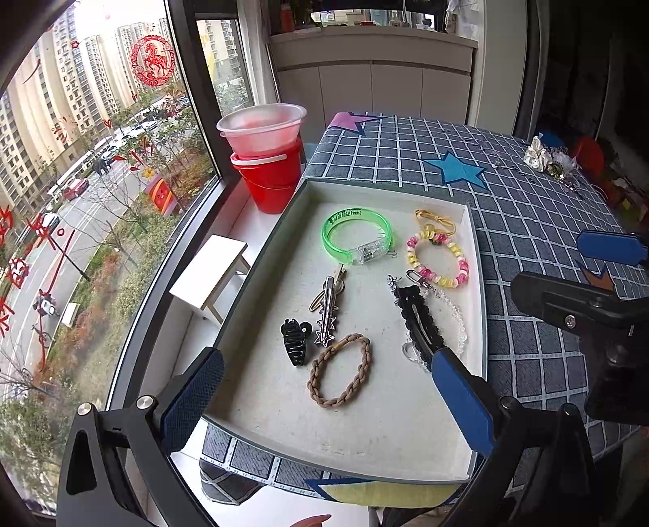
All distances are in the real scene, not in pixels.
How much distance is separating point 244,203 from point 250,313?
3.955 feet

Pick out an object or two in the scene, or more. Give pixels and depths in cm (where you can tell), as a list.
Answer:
- green bangle (355,235)
- silver clip (327,312): 21.9 cm
- braided brown band (341,375)
- yellow cord (436,219)
- shallow grey tray (260,389): 18.9 cm
- pink bowl (264,134): 85.1 cm

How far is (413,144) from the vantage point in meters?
0.433

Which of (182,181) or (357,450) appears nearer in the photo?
(357,450)

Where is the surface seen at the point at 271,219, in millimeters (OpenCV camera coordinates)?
(-277, -287, 1200)

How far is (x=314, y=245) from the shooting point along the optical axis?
27.8cm

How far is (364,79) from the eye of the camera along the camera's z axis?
1.063 m

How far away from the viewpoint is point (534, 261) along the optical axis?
0.793 feet

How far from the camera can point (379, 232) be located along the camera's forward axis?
0.281m

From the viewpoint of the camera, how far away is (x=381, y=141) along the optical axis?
1.465 ft

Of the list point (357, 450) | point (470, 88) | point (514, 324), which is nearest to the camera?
point (357, 450)

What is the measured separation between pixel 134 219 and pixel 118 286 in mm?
234

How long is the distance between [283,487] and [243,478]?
0.037 m

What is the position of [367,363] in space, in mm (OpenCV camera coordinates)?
(32, 70, 192)

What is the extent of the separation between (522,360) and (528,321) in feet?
0.152

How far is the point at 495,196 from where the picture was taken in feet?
1.051

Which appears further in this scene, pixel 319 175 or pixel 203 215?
pixel 203 215

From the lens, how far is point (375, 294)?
0.766 feet
